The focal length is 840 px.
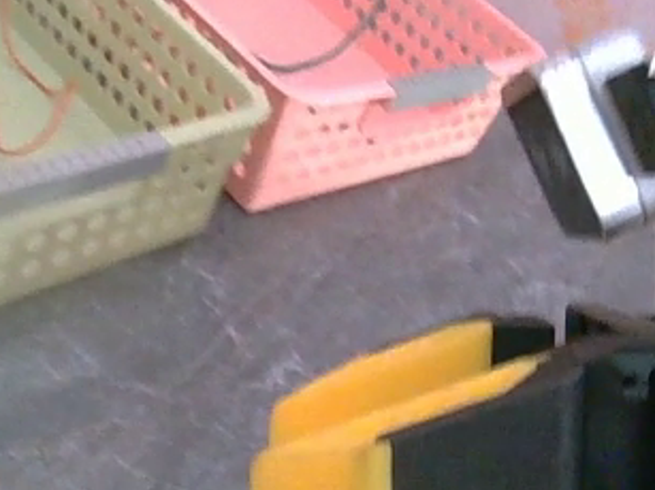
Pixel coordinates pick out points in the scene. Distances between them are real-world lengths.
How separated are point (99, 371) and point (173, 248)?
86 millimetres

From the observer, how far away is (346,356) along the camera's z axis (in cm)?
39.6

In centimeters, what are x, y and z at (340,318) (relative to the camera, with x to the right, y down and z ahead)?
(0.6, 3.7, 41.3)

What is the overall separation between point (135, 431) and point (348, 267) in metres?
0.158

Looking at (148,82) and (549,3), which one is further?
(549,3)

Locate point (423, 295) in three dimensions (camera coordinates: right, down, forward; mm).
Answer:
(50, 27, 447)

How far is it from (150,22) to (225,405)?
191 millimetres

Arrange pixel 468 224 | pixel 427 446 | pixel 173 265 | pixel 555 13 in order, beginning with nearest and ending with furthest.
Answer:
pixel 427 446, pixel 173 265, pixel 468 224, pixel 555 13

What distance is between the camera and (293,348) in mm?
388

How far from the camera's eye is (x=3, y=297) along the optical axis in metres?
0.340

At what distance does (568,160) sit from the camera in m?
0.176

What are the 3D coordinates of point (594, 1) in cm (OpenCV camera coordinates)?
(22.1, -20.2, 72.0)

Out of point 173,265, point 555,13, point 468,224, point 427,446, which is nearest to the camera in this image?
point 427,446

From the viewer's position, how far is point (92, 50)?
0.445 m

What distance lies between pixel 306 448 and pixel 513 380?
42 mm

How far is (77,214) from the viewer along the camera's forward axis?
330 mm

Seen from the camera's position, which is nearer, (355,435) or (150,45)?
(355,435)

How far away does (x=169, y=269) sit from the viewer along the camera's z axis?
1.305ft

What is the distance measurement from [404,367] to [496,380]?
0.164 ft

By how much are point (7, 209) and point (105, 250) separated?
0.283 feet

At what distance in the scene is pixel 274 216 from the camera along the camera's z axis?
17.78 inches

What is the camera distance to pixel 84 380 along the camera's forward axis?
336mm

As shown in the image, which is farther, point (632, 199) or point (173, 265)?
point (173, 265)
